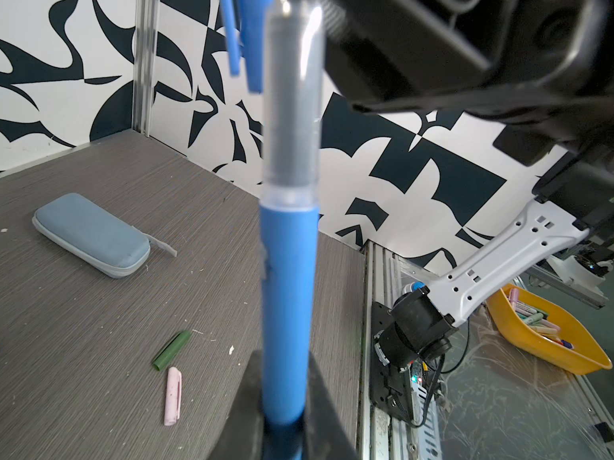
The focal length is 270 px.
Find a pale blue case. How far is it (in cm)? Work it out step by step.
Position in the image: (90, 234)
Opposite edges: (43, 206), (143, 263)
Span in the image = √((143 − 43)² + (263 − 206)²) = 115 px
Physical span ≈ 17.8 cm
Depth = focal length × physical span ÷ span in the image = 270 × 17.8 ÷ 115 = 41.8 cm
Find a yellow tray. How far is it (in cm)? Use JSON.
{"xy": [586, 355], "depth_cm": 65.0}
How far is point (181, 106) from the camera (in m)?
0.73
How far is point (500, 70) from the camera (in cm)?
7.0
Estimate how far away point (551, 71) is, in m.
0.06
